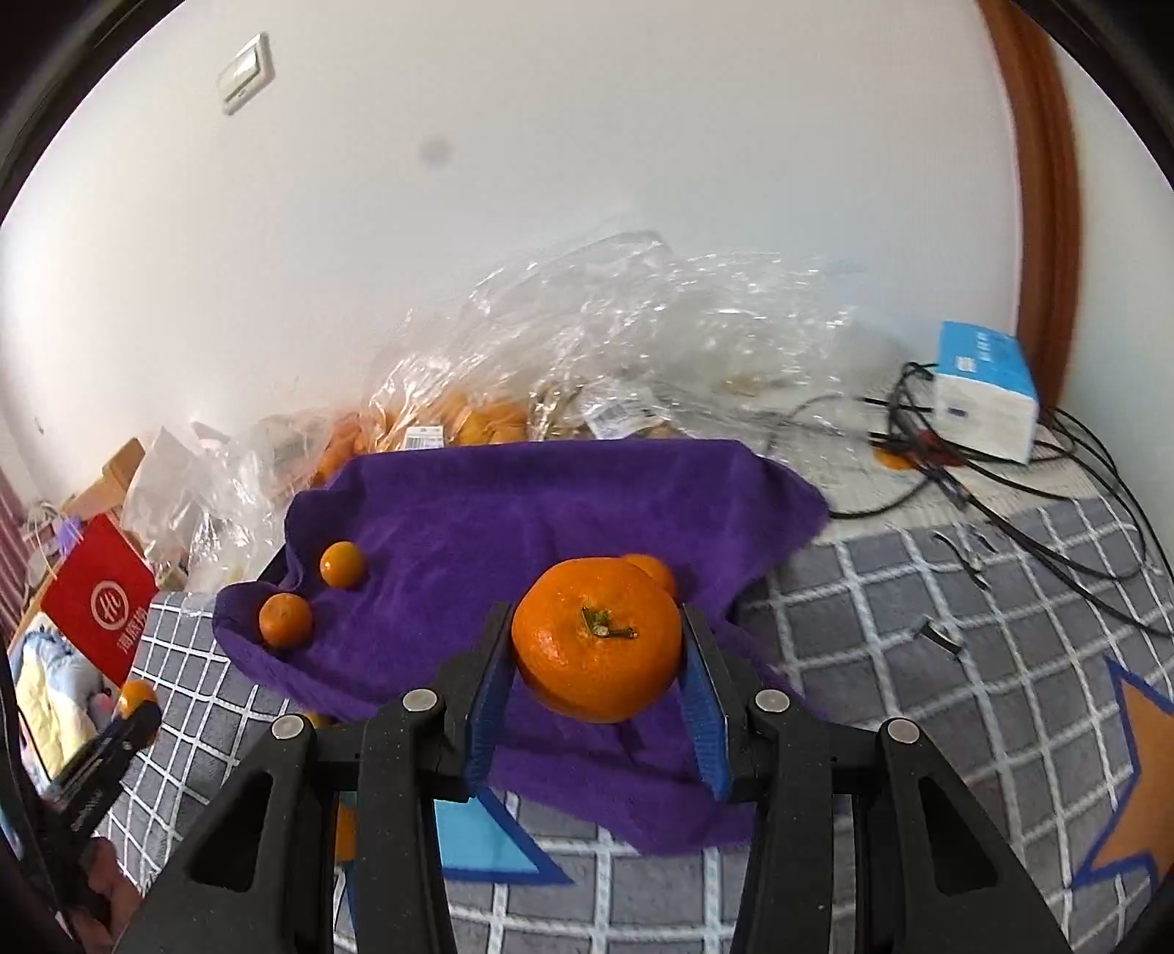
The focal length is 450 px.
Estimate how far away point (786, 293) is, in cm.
28.1
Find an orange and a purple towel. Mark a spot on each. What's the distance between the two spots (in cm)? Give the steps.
Orange: pixel (596, 627), depth ≈ 9.3 cm
Purple towel: pixel (454, 531), depth ≈ 31.0 cm
Offset across the image ≈ 10.1 cm
Depth offset = 31.0 - 9.3 = 21.7 cm
Straight-line distance = sqrt(offset across the image^2 + depth offset^2) = sqrt(10.1^2 + 21.7^2) = 23.9 cm
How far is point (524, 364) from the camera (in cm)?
38.4
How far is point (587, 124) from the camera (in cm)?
28.6
